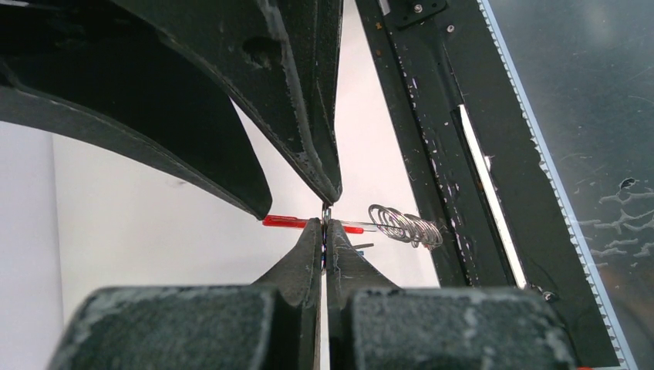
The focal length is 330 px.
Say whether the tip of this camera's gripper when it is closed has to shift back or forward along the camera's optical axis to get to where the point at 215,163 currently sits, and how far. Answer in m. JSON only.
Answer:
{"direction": "back", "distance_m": 0.033}

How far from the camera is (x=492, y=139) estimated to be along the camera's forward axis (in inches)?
15.96

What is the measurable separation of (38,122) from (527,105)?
0.450m

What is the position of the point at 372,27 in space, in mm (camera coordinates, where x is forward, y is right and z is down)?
(488, 65, -235)

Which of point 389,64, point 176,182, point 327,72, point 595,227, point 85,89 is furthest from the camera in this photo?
point 176,182

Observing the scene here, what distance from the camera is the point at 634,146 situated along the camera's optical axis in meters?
0.355

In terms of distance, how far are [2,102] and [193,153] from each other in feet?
0.151

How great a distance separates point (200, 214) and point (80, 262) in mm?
303

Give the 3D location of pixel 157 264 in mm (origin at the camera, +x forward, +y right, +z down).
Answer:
(575, -299, 137)

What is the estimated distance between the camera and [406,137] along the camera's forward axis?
0.451 metres

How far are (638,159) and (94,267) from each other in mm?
850

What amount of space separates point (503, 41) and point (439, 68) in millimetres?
82

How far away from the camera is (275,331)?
3.9 cm

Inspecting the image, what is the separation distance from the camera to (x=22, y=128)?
26.75 inches

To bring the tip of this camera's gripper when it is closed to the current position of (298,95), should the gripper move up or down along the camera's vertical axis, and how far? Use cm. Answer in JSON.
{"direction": "up", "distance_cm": 4.1}

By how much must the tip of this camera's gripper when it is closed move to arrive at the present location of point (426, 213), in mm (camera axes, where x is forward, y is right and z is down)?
(280, 129, 18)

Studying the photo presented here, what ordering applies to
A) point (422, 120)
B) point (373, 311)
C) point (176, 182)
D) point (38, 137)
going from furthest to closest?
point (38, 137)
point (176, 182)
point (422, 120)
point (373, 311)

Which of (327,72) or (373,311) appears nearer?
(373,311)

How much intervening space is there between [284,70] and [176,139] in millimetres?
47

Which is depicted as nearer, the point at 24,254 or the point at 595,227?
the point at 595,227

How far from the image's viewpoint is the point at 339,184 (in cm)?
12.8

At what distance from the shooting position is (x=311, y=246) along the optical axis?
0.355 ft

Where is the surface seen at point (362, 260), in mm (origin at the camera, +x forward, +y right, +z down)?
(96, 10, 21)

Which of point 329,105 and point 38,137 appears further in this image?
point 38,137

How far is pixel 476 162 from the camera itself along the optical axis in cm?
40.9

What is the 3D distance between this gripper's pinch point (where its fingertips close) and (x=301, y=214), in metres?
0.343

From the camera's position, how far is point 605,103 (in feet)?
1.209
